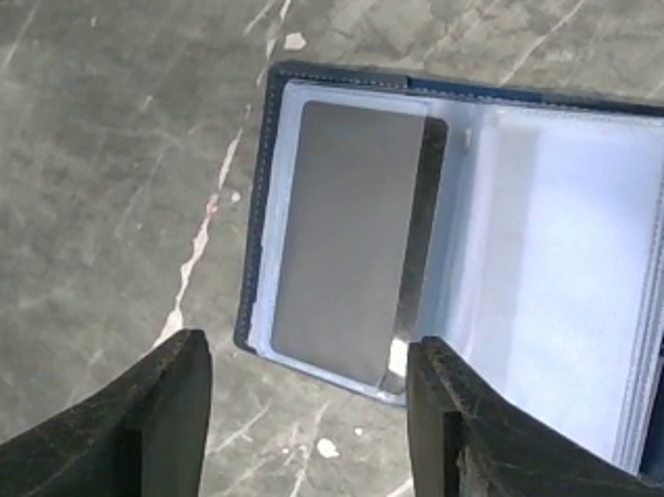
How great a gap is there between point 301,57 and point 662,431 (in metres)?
0.165

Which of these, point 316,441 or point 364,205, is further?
point 316,441

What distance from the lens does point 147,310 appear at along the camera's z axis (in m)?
0.333

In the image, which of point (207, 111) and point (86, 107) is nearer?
point (207, 111)

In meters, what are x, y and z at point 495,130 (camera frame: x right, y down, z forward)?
(0.047, -0.034, 0.233)

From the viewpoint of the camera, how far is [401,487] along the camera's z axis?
27.1 centimetres

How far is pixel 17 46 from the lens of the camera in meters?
0.370

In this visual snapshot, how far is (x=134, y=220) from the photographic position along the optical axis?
33.4 centimetres

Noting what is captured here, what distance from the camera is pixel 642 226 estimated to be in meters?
0.208

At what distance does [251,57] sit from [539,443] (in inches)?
9.06

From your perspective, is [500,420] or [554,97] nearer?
[500,420]

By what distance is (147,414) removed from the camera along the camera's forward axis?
112 mm

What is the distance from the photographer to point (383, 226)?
25.4 centimetres

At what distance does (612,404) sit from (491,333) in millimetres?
39

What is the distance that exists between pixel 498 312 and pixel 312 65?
10.7 centimetres

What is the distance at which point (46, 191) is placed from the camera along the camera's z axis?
1.195ft

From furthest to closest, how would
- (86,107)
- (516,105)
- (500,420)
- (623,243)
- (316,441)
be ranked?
(86,107), (316,441), (516,105), (623,243), (500,420)

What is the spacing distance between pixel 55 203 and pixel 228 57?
11.5 cm

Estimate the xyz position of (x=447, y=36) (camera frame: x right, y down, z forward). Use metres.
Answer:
(0.036, -0.065, 0.253)

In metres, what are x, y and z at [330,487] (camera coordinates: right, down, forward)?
(0.000, 0.083, 0.287)

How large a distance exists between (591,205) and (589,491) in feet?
0.503

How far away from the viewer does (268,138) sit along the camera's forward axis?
28.8 centimetres

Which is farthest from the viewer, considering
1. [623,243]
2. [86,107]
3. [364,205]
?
[86,107]
